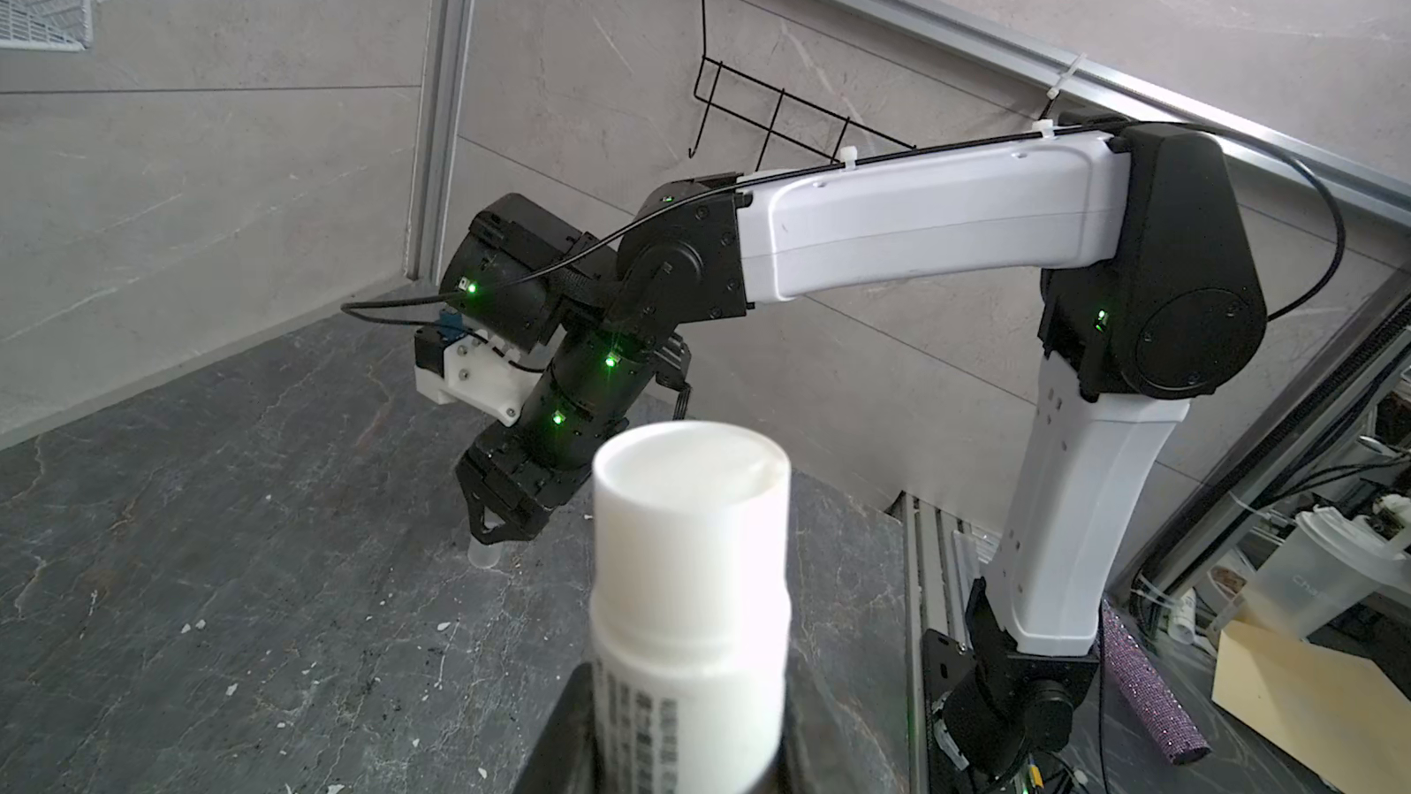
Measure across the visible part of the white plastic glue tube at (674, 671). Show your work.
Real size ≈ 2.2 cm
Endpoints: (597, 671), (783, 672)
Apparent size = √((783 - 597)² + (672 - 671)²) = 186 px
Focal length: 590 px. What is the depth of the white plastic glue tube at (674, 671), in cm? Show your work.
Distance from the camera = focal length · real size / apparent size = 590 · 2.2 / 186 = 7.0 cm
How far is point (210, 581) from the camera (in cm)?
40.4
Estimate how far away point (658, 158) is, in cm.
71.9
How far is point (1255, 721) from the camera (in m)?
0.633
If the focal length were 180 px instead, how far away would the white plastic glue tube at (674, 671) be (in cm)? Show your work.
Distance from the camera = focal length · real size / apparent size = 180 · 2.2 / 186 = 2.1 cm
